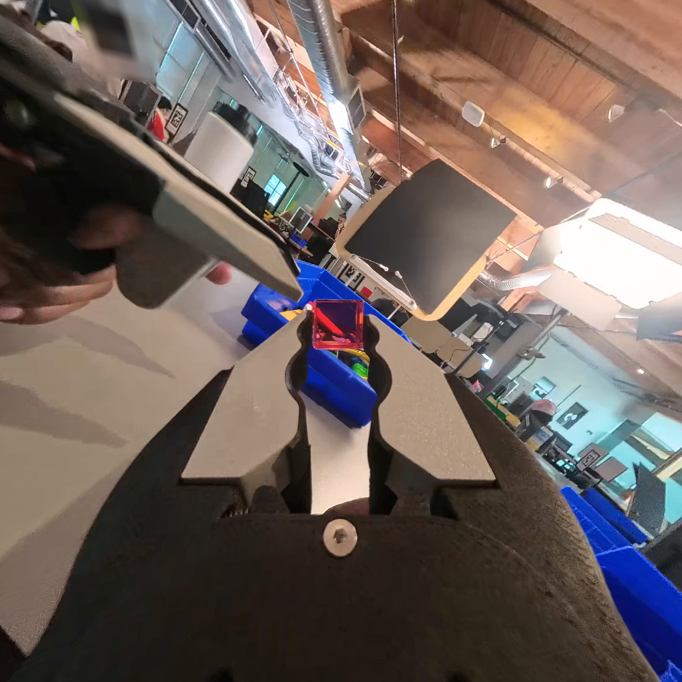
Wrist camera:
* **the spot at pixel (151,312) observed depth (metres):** 0.26
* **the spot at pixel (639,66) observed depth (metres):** 1.80
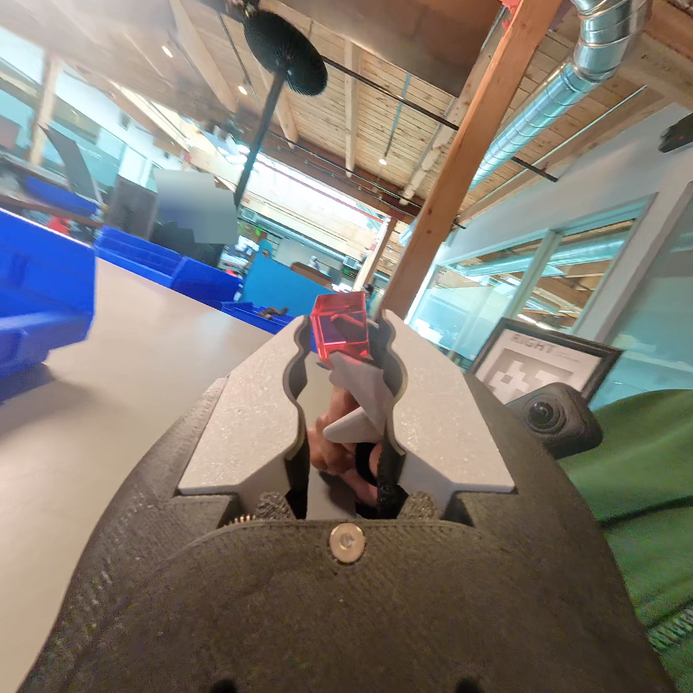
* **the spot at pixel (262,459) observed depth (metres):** 0.07
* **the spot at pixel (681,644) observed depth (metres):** 0.13
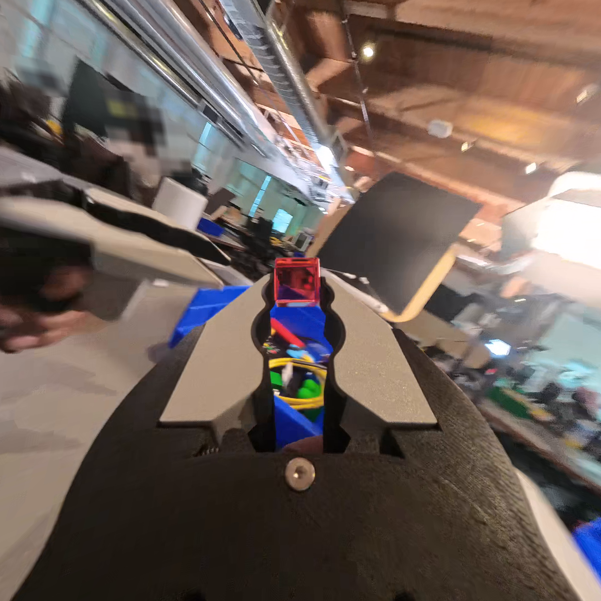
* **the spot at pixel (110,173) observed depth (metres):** 1.84
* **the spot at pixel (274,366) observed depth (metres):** 0.40
